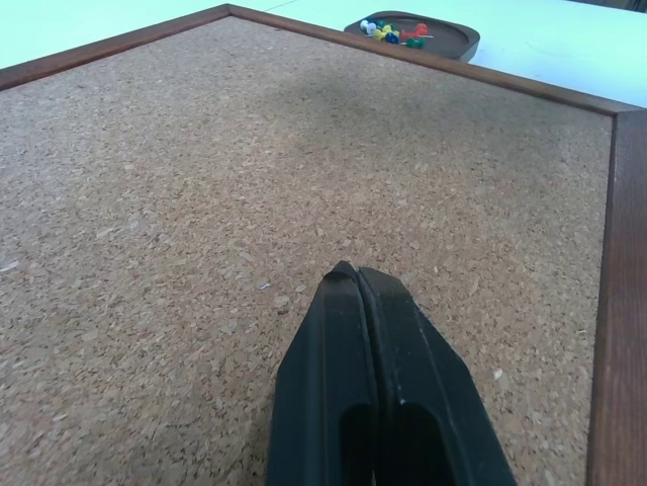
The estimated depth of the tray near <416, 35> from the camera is 28.2 cm.
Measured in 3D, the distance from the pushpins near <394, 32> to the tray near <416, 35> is 1.5 cm.
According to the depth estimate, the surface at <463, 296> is 11.4 cm from the camera.
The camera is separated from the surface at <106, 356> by 9.4 cm.
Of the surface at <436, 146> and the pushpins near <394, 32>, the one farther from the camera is the pushpins near <394, 32>.
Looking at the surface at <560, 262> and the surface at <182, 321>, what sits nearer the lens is the surface at <182, 321>.
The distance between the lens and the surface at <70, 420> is 8.3 cm.
